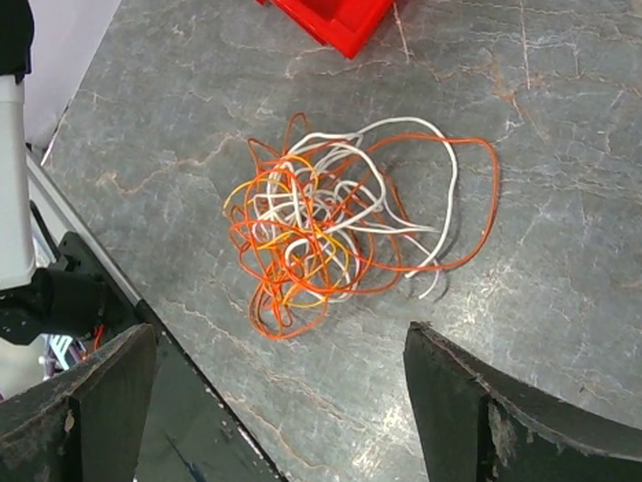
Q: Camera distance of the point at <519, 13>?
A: Approximately 14.0 inches.
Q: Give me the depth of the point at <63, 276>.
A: Approximately 18.9 inches.
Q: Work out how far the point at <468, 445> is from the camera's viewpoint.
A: Approximately 4.0 inches.
